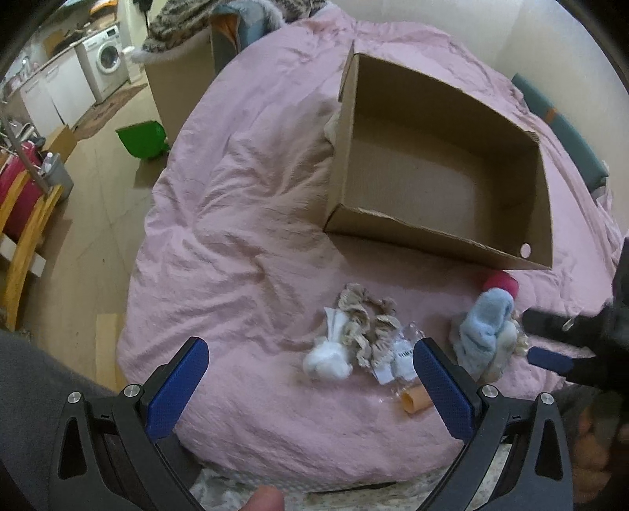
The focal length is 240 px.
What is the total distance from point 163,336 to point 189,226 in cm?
13.5

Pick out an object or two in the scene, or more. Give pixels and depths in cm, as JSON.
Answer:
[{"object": "pink bedspread", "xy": [244, 244], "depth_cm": 23.1}]

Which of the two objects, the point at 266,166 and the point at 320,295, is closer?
the point at 320,295

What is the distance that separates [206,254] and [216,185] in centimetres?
9.9

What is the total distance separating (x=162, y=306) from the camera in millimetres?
207

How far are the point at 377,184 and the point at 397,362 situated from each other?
7.90 inches

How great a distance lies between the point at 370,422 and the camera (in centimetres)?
16.9

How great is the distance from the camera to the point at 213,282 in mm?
219

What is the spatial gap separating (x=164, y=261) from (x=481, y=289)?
374mm

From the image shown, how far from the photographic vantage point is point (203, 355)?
10.1 cm

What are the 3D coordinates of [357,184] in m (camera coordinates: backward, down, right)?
(-0.271, -0.098, 0.053)

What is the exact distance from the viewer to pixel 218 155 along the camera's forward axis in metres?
0.288

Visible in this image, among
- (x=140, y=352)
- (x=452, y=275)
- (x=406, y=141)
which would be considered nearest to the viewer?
(x=140, y=352)

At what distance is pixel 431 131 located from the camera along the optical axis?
27.7 cm

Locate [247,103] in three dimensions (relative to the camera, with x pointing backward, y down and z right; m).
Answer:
(-0.312, -0.261, -0.103)

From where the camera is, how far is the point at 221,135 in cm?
29.1

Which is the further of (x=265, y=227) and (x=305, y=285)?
(x=265, y=227)

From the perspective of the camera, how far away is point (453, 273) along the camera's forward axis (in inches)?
9.95
